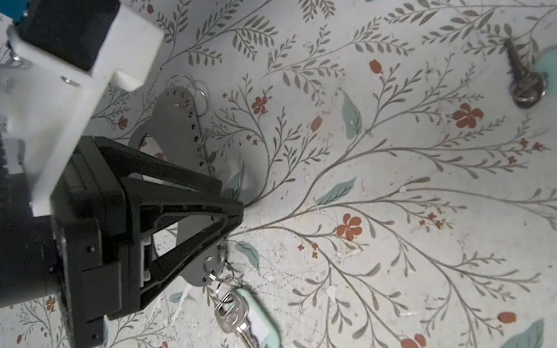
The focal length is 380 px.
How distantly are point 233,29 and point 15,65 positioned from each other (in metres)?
0.168

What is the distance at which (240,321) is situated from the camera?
253 mm

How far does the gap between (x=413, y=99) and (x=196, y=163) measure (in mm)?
163

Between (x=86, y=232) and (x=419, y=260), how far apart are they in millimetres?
166

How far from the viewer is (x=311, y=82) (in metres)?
0.259

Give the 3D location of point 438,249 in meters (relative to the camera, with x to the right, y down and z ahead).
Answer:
(0.090, 0.040, 0.202)

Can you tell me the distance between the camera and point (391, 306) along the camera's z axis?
209mm

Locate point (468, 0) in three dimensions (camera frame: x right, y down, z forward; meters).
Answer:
(0.112, -0.096, 0.219)

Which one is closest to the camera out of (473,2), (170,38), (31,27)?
(31,27)

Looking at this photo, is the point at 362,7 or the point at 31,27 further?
the point at 362,7

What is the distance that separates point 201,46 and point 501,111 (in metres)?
0.224

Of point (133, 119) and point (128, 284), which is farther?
point (133, 119)

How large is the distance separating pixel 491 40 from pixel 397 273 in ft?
0.446

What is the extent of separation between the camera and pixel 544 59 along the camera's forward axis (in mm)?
188

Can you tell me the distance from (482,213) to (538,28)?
100 mm

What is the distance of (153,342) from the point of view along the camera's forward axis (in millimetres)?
285

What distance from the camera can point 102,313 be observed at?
17.6 centimetres

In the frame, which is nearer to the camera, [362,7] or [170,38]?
[362,7]

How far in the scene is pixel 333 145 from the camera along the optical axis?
0.244 metres

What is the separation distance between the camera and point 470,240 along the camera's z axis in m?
0.195

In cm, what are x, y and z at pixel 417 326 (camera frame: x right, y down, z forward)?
(7.8, 8.0, 20.0)

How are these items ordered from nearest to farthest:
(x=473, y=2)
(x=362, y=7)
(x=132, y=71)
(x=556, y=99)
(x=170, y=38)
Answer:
(x=132, y=71) < (x=556, y=99) < (x=473, y=2) < (x=362, y=7) < (x=170, y=38)

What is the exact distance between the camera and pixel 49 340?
1.106 ft
